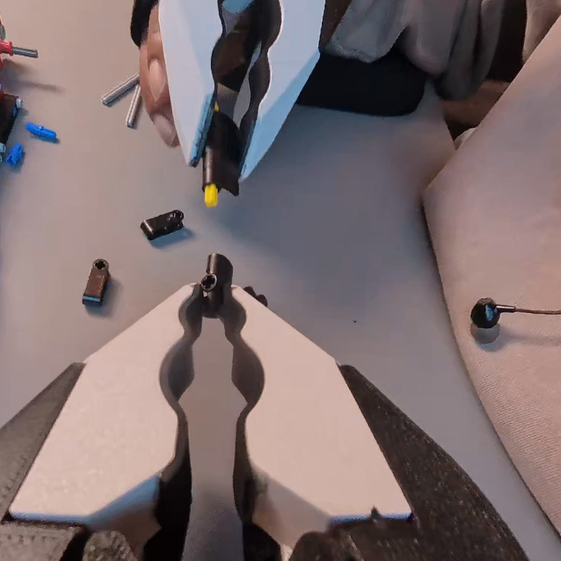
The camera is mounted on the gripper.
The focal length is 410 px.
> Which of these two is further from the camera: point <315, 315>, point <150, 327>? Tell me briefly.
Point <315, 315> is the more distant one.
> Does point <476, 68> fall at a range of less than 6.3 inches from the camera?
no
> In three-dimensional space, how far apart are point <476, 68> and point <95, 480>? Tell me briefly.
I get 16.6 inches.
> depth check: point <546, 493> beyond point <107, 367>?
yes
> depth from camera for point <95, 480>
Tell me briefly.
The camera is 2.4 inches from point <95, 480>.
> What is the distance between the camera and point <530, 183>? Tell me briefly.
About 9.6 inches from the camera.
